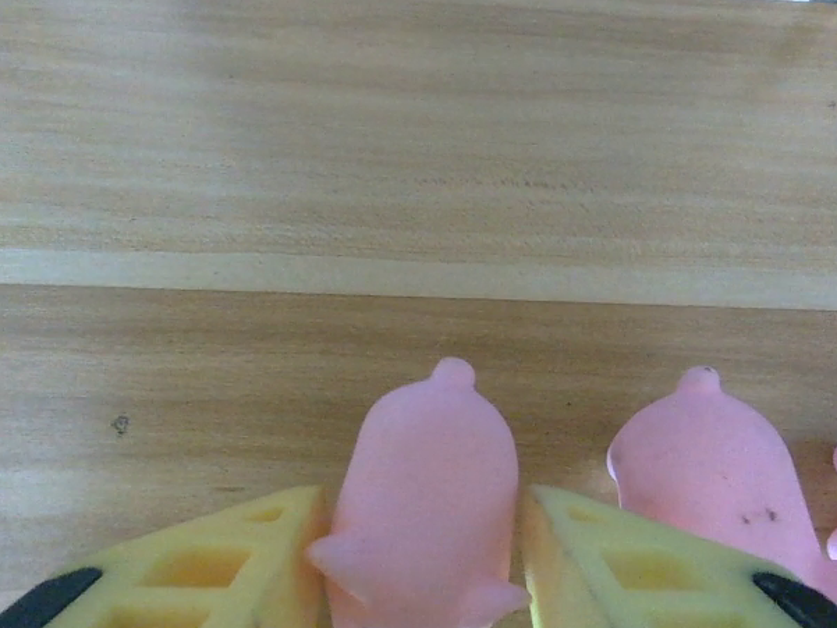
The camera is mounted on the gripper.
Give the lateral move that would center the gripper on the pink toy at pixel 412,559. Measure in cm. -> left: 0.2
